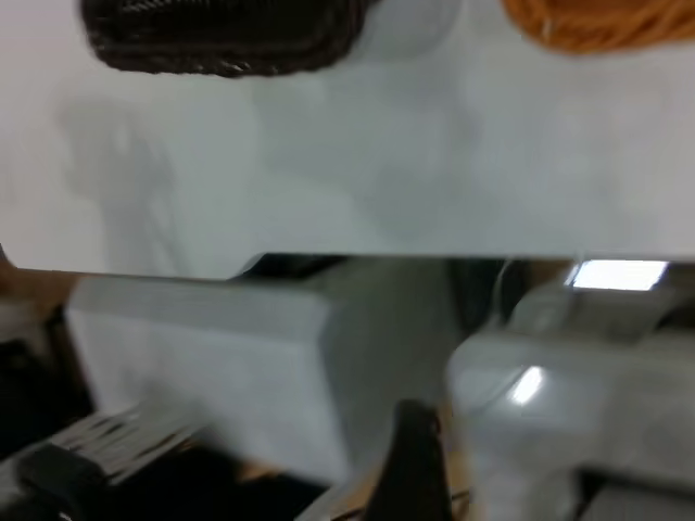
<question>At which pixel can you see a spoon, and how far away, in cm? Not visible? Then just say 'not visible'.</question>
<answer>not visible</answer>
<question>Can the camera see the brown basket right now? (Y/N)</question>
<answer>Y</answer>
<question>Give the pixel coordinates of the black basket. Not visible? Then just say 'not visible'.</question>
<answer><217, 38></answer>
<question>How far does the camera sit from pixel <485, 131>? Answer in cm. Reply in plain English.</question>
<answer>I'd estimate 37.4 centimetres.</answer>
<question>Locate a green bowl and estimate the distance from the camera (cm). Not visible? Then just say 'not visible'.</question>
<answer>not visible</answer>
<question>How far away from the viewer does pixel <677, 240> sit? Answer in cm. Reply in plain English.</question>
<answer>Roughly 32.7 centimetres.</answer>
